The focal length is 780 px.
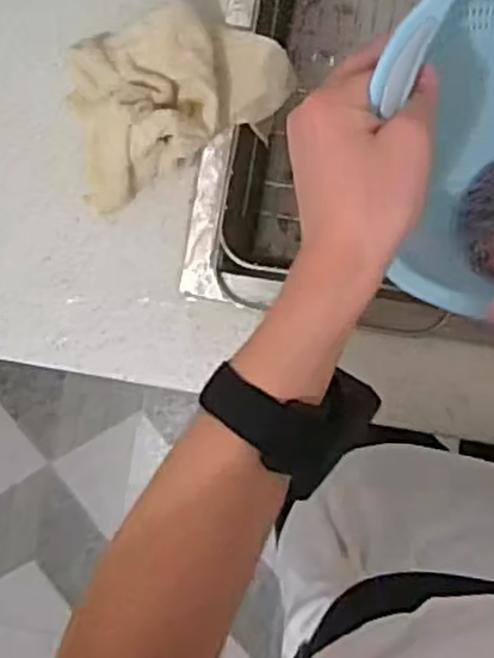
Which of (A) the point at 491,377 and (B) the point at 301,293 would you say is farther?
(A) the point at 491,377

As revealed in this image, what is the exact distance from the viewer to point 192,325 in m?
0.652

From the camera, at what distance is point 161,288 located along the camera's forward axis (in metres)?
0.658

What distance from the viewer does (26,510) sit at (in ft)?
5.122

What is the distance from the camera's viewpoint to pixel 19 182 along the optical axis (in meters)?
0.686

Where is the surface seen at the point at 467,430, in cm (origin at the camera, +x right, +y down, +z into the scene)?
(18.1, 8.0, 65.2)

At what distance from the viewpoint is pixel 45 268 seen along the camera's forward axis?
26.99 inches

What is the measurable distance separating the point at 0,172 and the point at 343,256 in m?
0.419

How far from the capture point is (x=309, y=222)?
1.300 ft

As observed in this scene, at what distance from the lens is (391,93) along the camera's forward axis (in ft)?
1.286

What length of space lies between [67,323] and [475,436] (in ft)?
1.155

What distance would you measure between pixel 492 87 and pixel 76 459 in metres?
1.094

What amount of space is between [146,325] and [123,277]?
0.149ft

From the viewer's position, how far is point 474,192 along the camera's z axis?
0.536 metres

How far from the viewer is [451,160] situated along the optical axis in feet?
1.730

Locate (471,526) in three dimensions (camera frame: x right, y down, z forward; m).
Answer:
(0.143, 0.121, 0.515)

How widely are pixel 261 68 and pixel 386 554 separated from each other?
1.220ft

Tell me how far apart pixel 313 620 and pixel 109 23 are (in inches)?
18.91

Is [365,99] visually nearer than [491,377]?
Yes

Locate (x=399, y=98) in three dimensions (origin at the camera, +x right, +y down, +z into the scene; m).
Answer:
(0.080, -0.121, 0.394)
